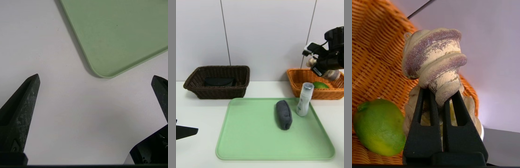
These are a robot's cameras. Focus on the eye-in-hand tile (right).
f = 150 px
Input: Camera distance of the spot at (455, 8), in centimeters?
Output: 17.2
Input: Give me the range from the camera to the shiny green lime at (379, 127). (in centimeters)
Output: 17.3
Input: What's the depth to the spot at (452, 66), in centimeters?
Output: 10.5
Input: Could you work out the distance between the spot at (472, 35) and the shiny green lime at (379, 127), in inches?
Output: 6.4
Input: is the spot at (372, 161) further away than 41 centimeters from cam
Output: nope
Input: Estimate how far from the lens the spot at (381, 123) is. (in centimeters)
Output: 17.5
